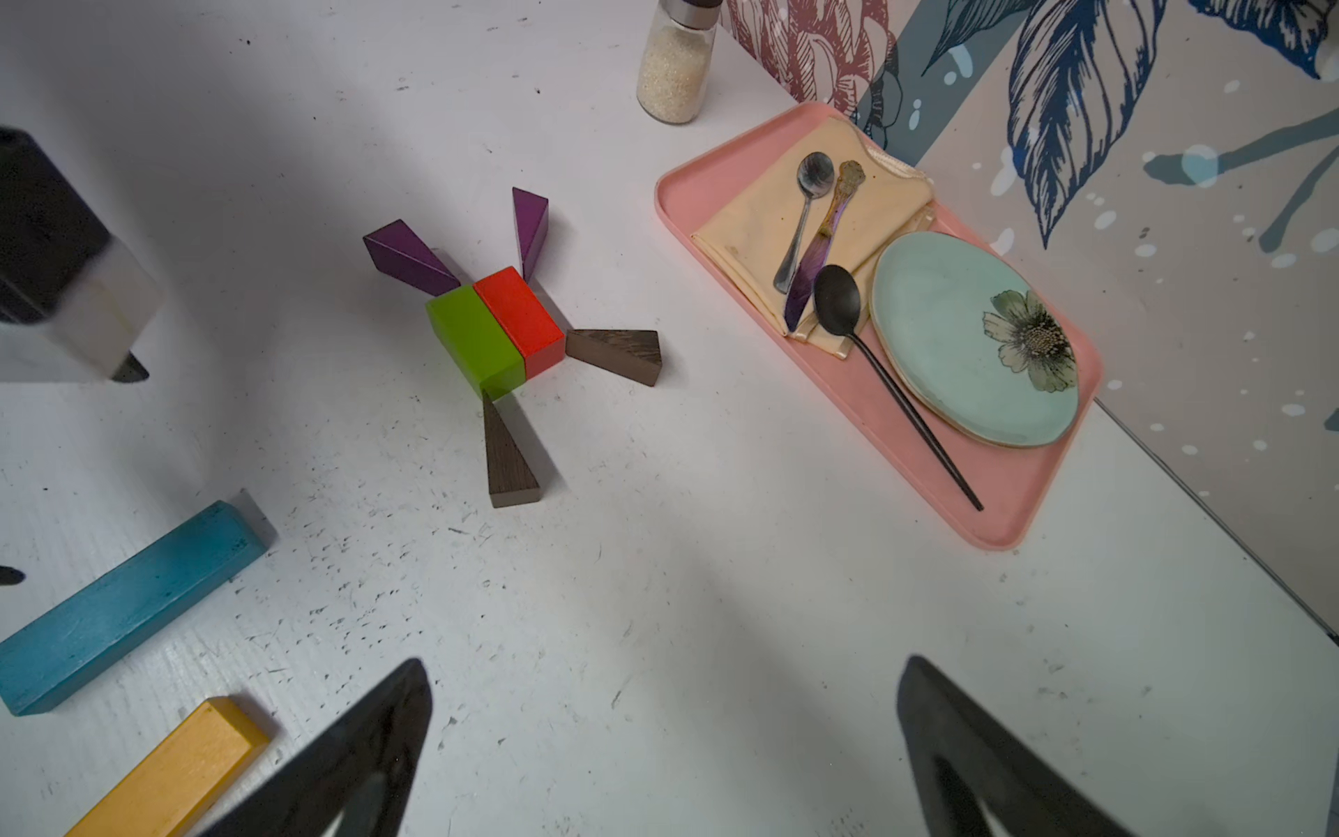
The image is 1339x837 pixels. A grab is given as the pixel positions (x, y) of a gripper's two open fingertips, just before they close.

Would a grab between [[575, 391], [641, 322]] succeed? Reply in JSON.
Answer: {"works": true}

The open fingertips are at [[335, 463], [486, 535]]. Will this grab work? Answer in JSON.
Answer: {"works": false, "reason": "misses"}

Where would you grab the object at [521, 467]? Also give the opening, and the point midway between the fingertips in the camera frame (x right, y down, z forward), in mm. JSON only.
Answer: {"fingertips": [[461, 417], [564, 326]], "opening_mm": 89, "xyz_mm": [-97, -27, 303]}

